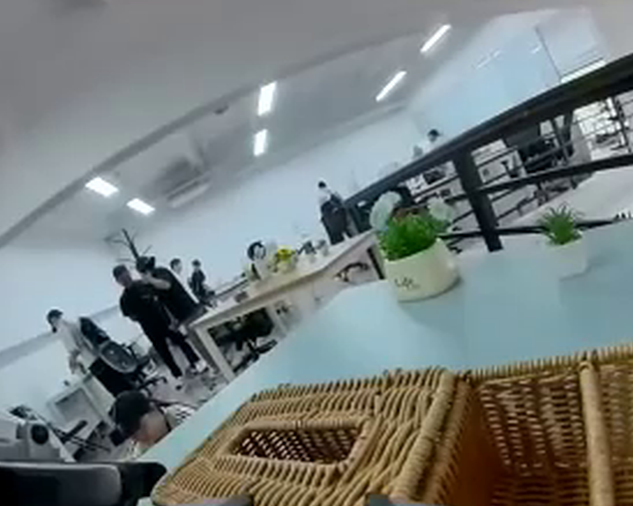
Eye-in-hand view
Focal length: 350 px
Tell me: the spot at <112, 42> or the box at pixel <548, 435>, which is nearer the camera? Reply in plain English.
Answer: The box at pixel <548, 435> is in front.
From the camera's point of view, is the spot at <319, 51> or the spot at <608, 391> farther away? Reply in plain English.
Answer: It would be the spot at <319, 51>.
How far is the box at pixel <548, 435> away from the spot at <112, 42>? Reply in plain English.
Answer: I get 3.34 m.
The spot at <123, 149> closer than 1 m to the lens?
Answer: no
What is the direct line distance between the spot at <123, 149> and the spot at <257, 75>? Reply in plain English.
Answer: They're about 1.15 m apart.
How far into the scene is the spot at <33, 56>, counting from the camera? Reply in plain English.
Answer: The camera is 2.26 m from the spot at <33, 56>.
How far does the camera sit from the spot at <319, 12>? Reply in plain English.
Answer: 2.72 m or so.
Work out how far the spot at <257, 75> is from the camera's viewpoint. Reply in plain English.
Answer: About 2.62 m from the camera.
